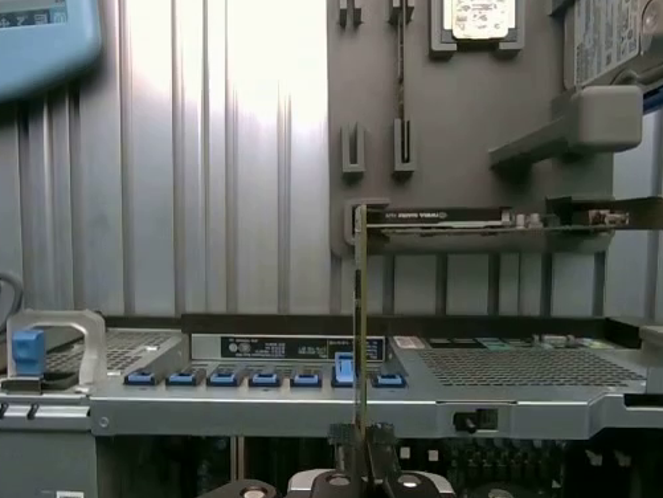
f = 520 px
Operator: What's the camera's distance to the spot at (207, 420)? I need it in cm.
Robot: 23cm
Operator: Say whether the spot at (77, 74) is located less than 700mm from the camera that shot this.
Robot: yes
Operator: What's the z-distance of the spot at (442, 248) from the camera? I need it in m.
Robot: 0.39m
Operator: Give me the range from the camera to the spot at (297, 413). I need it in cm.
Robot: 23cm
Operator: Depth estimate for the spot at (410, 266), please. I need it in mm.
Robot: 394mm
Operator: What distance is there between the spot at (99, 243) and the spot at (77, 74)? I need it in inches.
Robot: 5in
